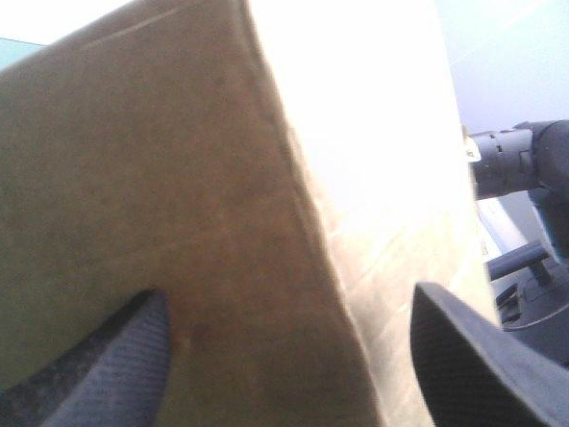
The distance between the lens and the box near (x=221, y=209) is 110 millimeters.
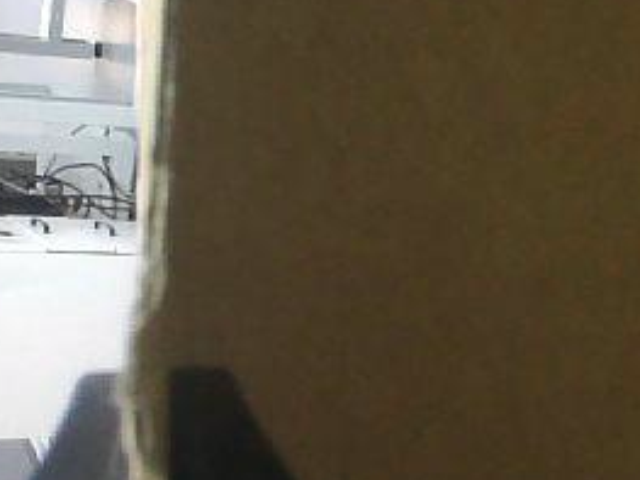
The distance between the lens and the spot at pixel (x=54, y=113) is 2888 millimeters.
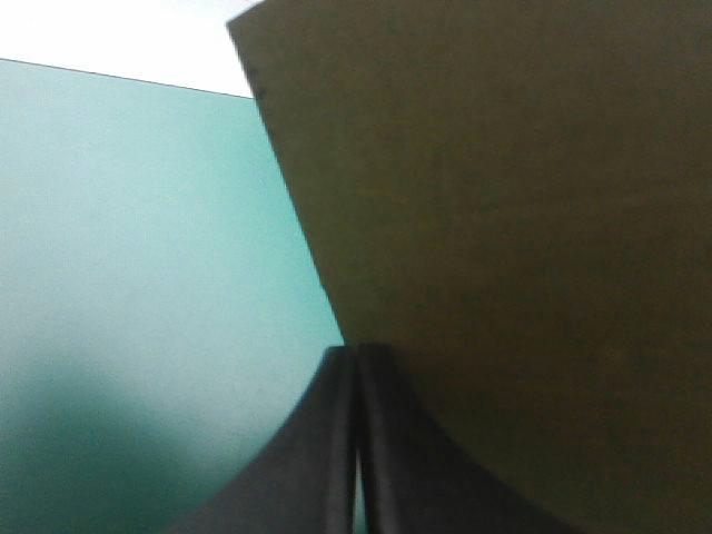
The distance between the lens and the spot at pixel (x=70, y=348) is 361 millimeters.
